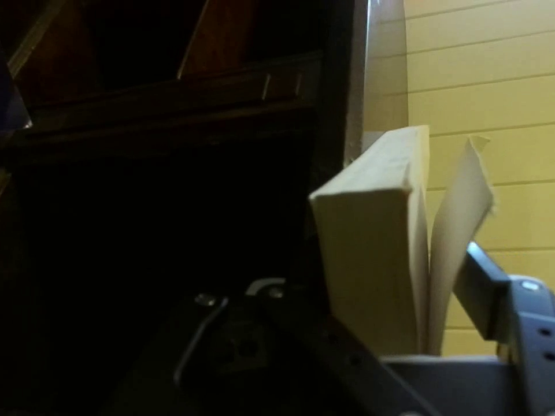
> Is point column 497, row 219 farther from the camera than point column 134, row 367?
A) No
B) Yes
B)
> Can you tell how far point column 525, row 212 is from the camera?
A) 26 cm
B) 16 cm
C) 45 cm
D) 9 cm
C)
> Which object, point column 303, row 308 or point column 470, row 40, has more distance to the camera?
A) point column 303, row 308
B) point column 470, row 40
B)
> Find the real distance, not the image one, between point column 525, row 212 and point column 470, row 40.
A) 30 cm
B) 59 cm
A)
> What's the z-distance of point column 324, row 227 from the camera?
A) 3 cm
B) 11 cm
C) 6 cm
B)
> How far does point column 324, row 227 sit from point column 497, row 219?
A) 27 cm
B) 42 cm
B)
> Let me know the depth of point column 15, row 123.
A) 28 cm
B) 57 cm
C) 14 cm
A)
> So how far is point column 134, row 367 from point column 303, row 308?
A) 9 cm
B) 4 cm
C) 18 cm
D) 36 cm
B)
